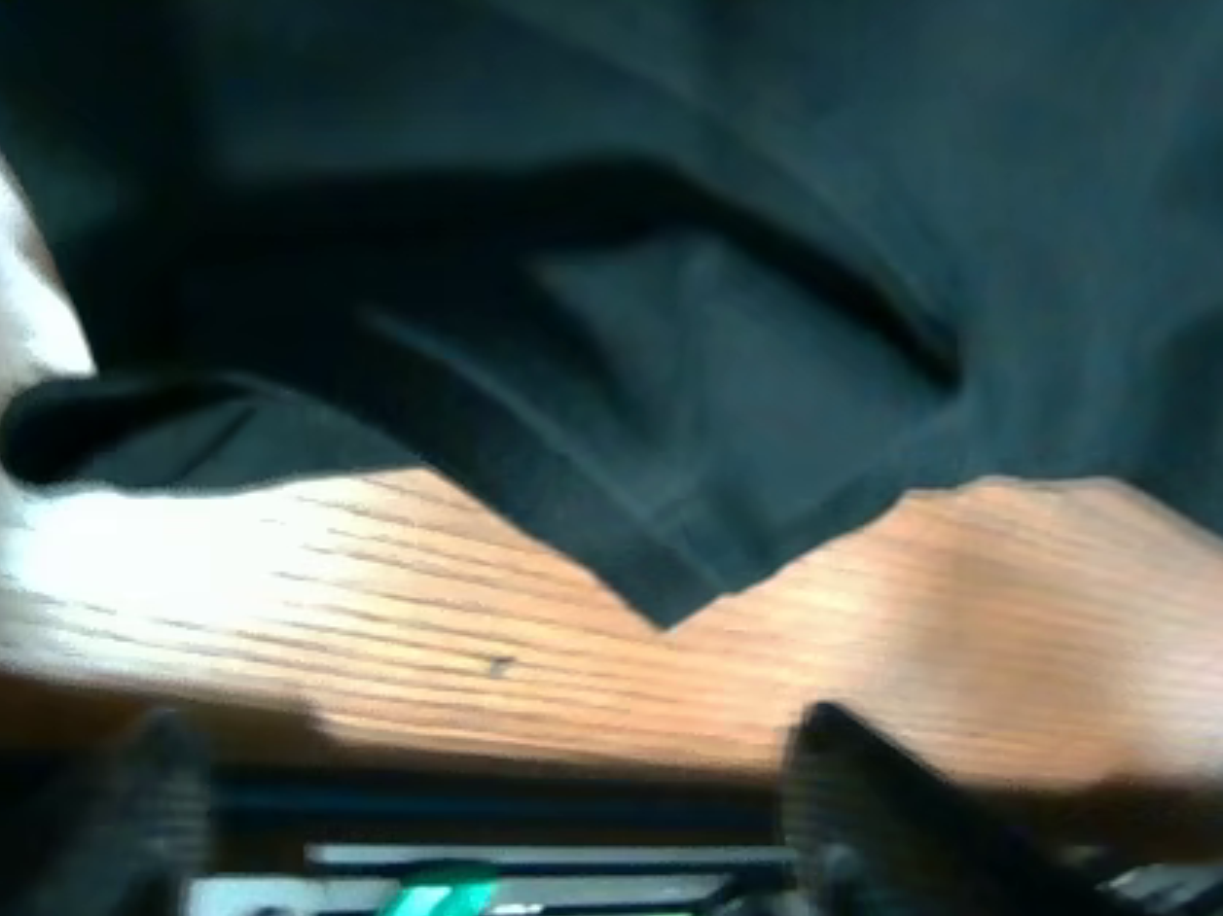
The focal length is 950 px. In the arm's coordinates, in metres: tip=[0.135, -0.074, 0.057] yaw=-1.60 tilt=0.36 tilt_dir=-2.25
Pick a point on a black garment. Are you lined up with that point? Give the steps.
Black garment: at (707, 211)
Going straight down, the gripper lands at: (364, 360)
Error right in the image ≈ 0.054 m
Error up in the image ≈ 0.021 m
Image right, in the arm's axes = (cos(yaw), sin(yaw)) = (cos(-1.60), sin(-1.60)) = (-0.029, -1.000)
Image up, in the arm's axes = (-sin(yaw), cos(yaw)) = (1.000, -0.029)
Move = error right × image right + error up × image up = 0.054 × (-0.029, -1.000) + 0.021 × (1.000, -0.029) = (0.019, -0.055) m
Goal = tip + move = (0.135, -0.074) + (0.019, -0.055) = (0.154, -0.129) m
Distance to move = √(0.019² + (-0.055)²) = 0.058 m
Lined up (within 0.02 m)? 0.058 ≥ 0.02, so no
